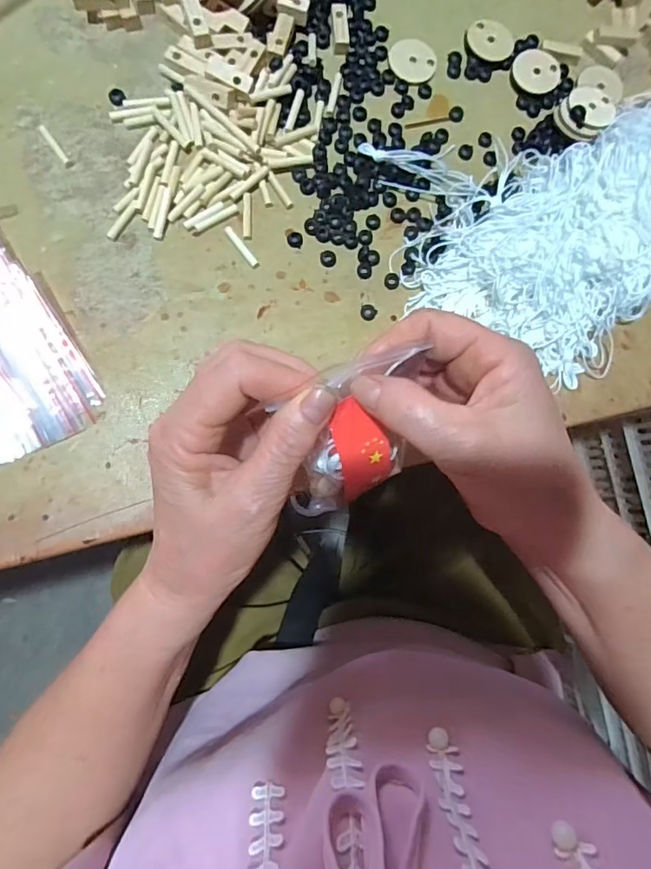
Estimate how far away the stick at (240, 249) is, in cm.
32.1
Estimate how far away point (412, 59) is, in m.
0.351
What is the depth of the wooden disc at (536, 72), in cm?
35.7
